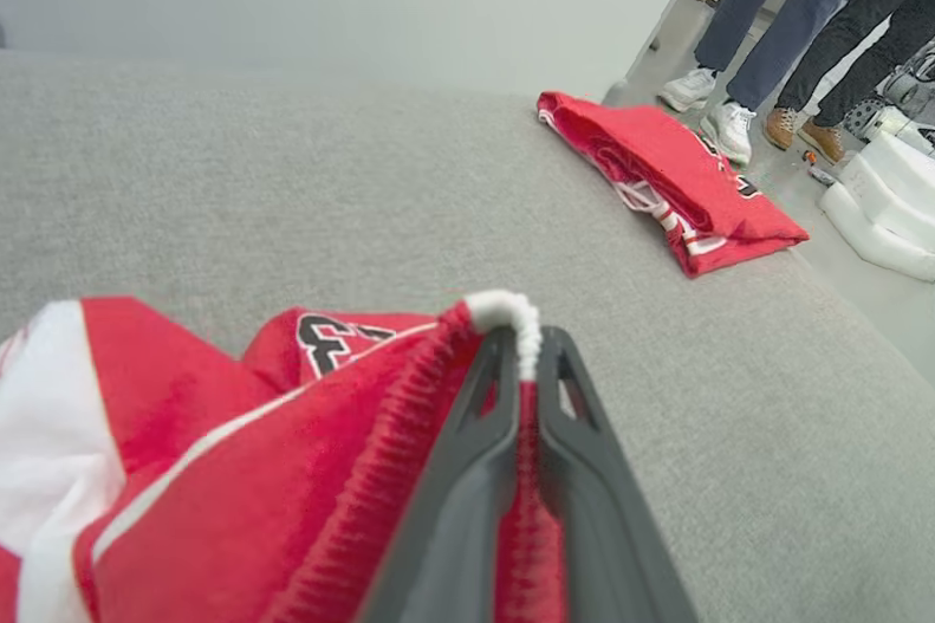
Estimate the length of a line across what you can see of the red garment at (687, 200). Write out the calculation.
Actual size ≈ 18.8 cm
Opposite edges: (575, 98), (751, 258)
Apparent size = √((751 - 575)² + (258 - 98)²) = 238 px
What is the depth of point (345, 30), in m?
0.698
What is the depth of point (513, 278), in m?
0.293
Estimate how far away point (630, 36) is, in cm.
101.5
